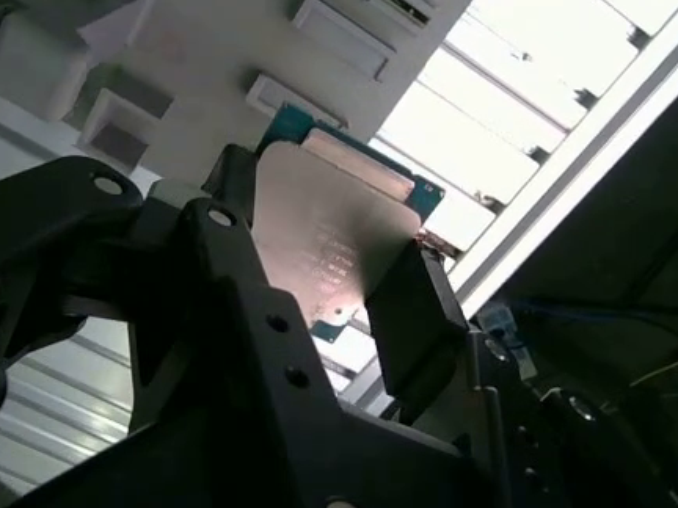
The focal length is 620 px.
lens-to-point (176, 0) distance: 32 centimetres
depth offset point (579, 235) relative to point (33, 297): 121 centimetres
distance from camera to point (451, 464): 9 centimetres
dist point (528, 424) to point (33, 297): 8 centimetres
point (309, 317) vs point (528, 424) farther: Point (309, 317)
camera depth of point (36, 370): 44 centimetres
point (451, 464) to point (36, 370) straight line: 42 centimetres
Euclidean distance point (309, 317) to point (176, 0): 23 centimetres
